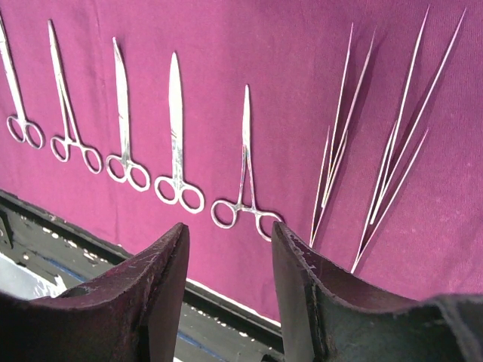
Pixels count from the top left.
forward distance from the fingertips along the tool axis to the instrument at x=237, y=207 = 0.08 meters.
